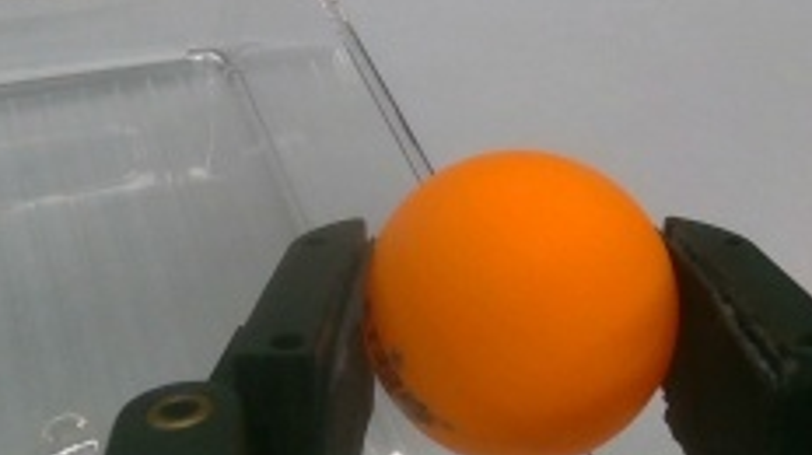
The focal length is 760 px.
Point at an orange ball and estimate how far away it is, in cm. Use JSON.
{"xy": [519, 330], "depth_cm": 7.2}
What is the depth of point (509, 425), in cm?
7.3
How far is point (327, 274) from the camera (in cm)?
8.2
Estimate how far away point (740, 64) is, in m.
0.339
